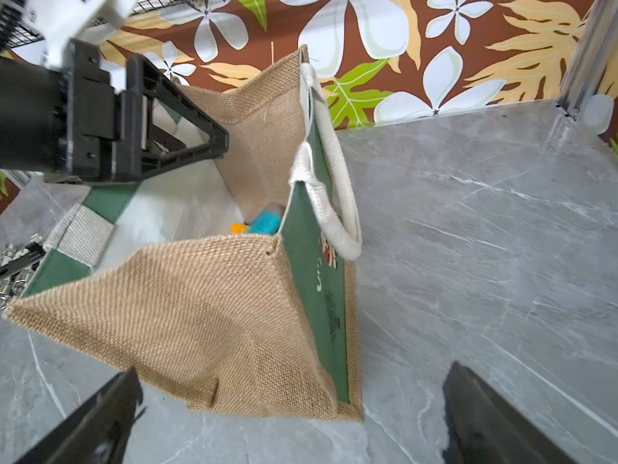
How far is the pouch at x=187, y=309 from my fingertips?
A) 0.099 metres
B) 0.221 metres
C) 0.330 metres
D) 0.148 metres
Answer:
D) 0.148 metres
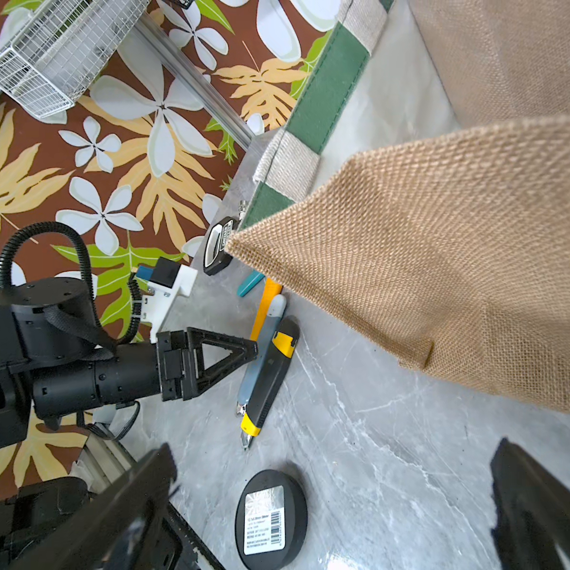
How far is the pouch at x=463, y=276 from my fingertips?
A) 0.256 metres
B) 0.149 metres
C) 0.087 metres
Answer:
B) 0.149 metres
